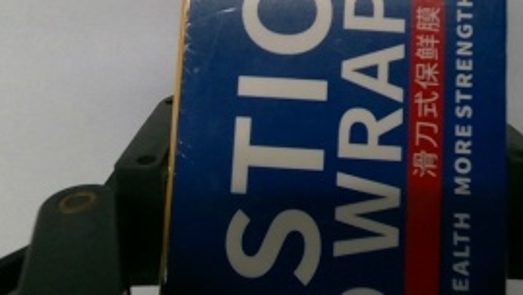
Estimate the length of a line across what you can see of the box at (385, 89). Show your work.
Physical size ≈ 5.2 cm
Edge pixels: (177, 89), (504, 89)
Size in the image = 504 − 177 = 327 px
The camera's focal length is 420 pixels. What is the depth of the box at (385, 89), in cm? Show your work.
Distance = focal length × physical size ÷ size in the image = 420 × 5.2 ÷ 327 = 6.7 cm
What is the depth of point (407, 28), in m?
0.07
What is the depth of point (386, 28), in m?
0.07
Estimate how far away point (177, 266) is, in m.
0.07
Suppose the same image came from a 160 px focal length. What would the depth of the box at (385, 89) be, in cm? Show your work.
Distance = focal length × physical size ÷ size in the image = 160 × 5.2 ÷ 327 = 2.5 cm
